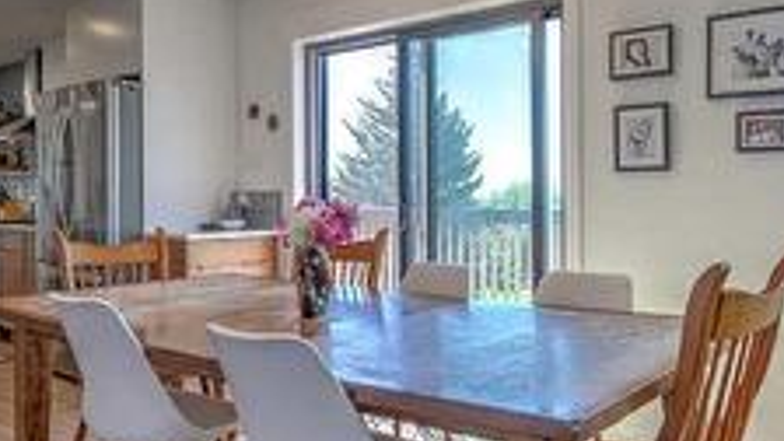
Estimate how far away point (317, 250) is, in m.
2.303
